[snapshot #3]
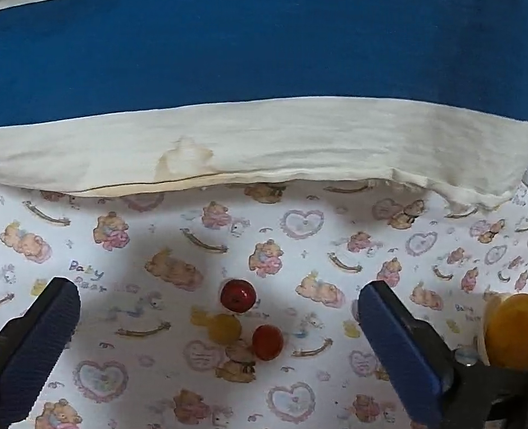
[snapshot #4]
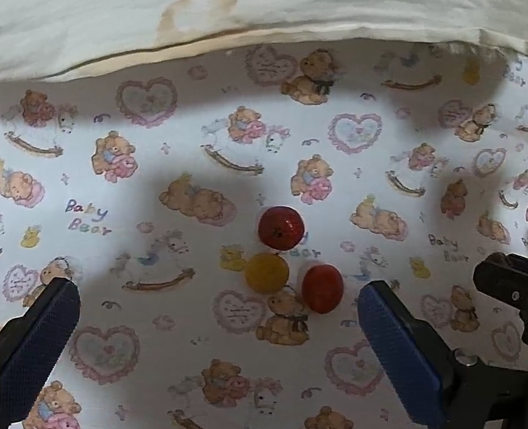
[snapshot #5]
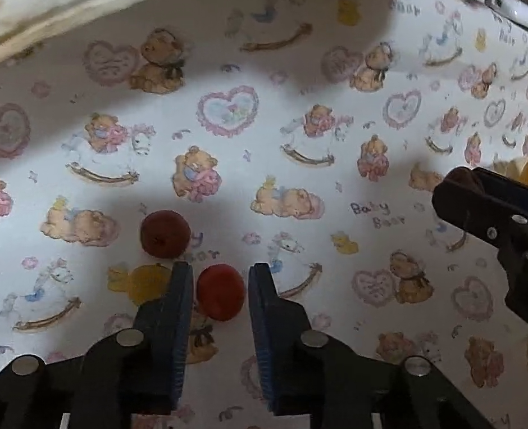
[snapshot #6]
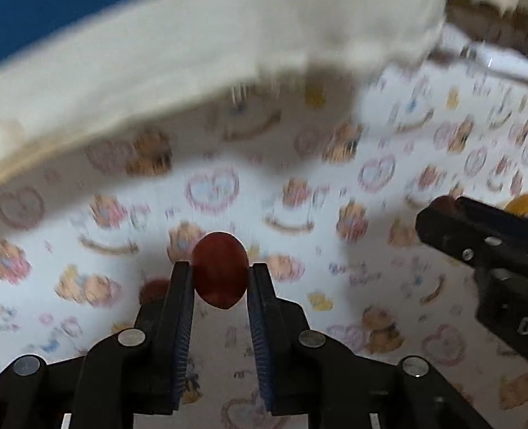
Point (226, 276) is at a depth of 12cm.
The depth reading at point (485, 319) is 9cm.
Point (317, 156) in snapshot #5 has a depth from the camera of 23cm.
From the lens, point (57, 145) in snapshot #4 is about 19cm away.
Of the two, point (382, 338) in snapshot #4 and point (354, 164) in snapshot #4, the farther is point (354, 164) in snapshot #4.
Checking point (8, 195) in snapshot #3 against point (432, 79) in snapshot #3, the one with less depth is point (432, 79) in snapshot #3.
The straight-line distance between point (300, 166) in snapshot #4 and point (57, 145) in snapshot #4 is 16cm.
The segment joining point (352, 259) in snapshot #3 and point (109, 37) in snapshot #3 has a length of 27cm.
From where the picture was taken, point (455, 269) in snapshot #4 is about 23cm away.
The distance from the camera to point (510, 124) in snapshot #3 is 13cm.
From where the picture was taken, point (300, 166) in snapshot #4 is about 23cm away.
